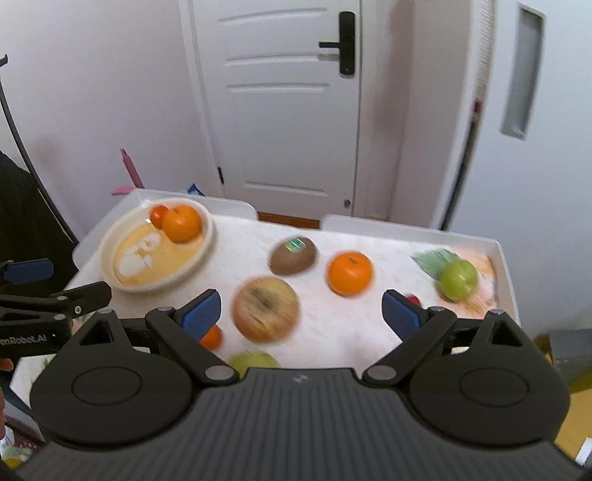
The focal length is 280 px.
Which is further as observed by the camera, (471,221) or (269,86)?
(269,86)

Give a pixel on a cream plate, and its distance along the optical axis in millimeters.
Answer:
(111, 274), 341 millimeters

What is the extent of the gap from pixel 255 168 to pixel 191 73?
0.612 meters

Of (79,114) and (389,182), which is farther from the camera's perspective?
(389,182)

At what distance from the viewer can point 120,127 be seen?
32.62 inches

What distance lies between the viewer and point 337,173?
1.312m

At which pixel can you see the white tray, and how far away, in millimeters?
(503, 276), 291 millimeters

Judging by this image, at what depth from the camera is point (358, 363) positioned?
26.4cm

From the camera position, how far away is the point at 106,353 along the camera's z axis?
0.177 feet

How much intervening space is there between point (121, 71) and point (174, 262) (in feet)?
2.882

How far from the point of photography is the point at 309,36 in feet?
2.963

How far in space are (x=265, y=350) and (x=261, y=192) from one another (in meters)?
1.303

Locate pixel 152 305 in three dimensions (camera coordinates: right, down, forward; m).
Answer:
(-0.199, 0.101, 0.323)

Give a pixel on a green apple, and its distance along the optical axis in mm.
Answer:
[458, 279], 288 mm

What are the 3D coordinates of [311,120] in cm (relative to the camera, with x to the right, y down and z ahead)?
(5.0, -48.7, 116.2)

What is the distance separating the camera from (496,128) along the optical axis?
0.294 m

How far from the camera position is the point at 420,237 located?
0.366 meters

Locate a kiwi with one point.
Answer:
[293,255]

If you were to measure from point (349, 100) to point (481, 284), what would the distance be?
0.960 metres

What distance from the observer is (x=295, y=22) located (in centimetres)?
87.6

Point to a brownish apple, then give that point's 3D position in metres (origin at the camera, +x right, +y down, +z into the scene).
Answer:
(265, 309), at (-0.034, 0.077, 0.259)

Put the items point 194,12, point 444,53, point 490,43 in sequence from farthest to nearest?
point 194,12 → point 444,53 → point 490,43
